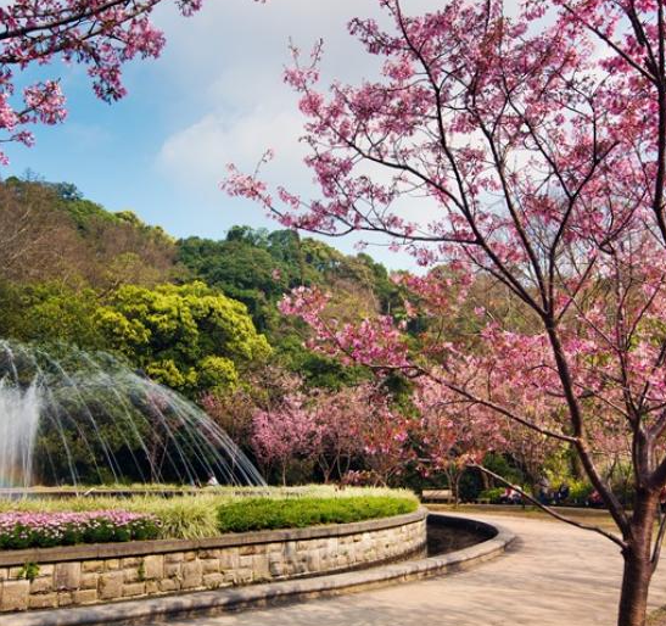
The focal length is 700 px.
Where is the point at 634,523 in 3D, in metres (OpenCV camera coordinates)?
(2.14, 1.49, 5.01)

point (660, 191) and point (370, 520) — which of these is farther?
point (370, 520)

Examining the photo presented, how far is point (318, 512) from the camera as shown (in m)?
11.2

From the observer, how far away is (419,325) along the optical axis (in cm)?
4325

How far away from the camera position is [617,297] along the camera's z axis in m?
6.07

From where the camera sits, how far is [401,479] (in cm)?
3212

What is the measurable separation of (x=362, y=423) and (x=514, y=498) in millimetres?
22411

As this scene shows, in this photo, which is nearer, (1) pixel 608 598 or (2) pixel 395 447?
(2) pixel 395 447

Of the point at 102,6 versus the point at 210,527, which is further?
the point at 210,527

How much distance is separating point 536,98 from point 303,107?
2.10 m

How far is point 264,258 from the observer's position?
62.2 metres

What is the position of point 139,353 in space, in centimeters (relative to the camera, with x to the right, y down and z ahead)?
(-1005, 211, 3645)

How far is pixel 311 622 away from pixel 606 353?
161 inches

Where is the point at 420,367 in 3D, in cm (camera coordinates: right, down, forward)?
(71, 44, 567)

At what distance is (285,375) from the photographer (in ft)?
118

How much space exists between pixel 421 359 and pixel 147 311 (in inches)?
1235

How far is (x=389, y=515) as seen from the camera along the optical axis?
44.3 feet

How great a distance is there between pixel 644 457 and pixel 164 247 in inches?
2394

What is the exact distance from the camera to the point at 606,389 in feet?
28.0

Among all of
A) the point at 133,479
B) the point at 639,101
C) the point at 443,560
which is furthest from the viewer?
the point at 133,479

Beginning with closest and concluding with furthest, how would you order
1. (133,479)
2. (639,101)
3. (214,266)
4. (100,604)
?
(639,101) → (100,604) → (133,479) → (214,266)

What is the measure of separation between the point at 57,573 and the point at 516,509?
2070 cm

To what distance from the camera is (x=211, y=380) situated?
3663cm
